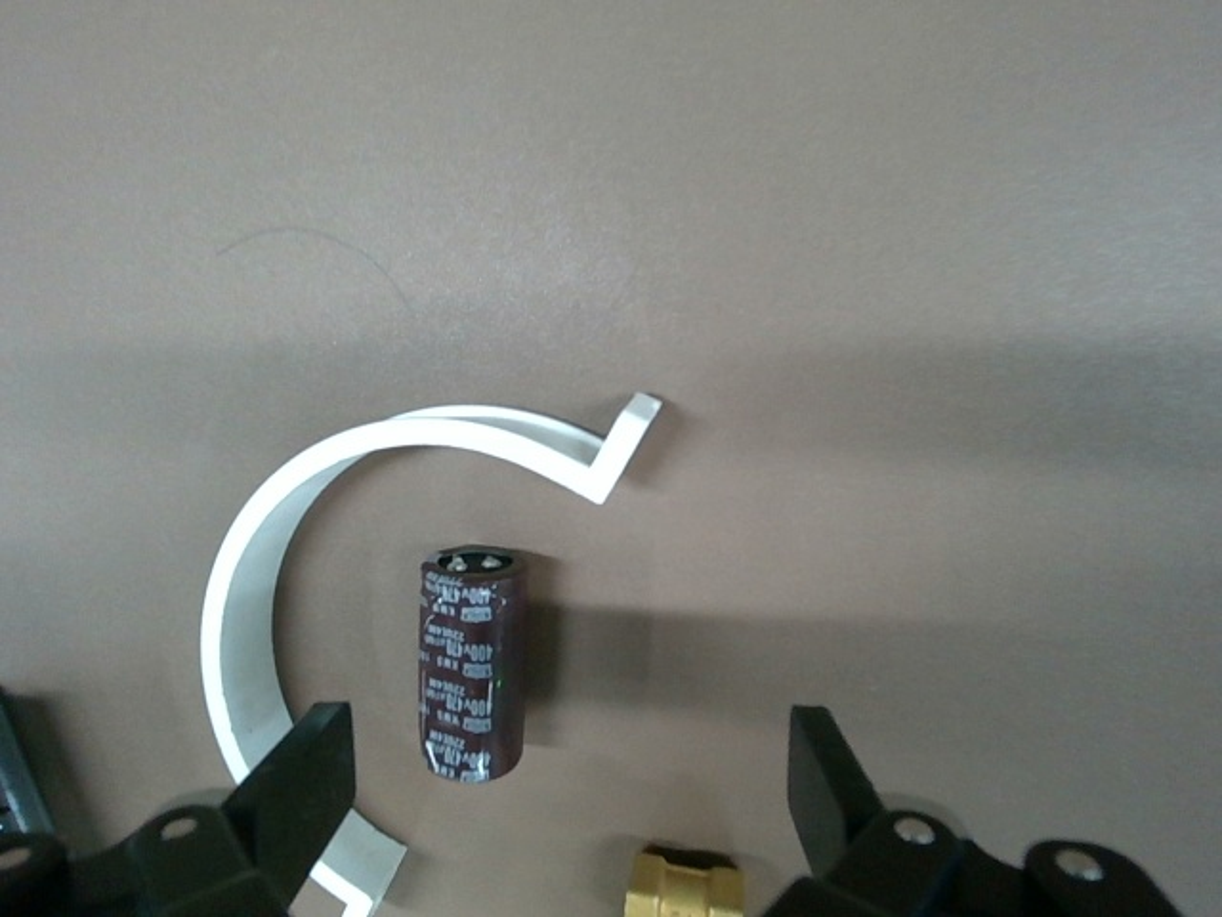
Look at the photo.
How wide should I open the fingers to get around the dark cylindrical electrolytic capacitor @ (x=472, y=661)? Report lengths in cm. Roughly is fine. 3
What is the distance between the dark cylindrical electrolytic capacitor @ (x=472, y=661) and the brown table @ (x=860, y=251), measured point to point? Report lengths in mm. 148
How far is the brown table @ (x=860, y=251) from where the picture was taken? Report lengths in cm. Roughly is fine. 19
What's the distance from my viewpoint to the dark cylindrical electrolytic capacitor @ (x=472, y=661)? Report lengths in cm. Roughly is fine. 20
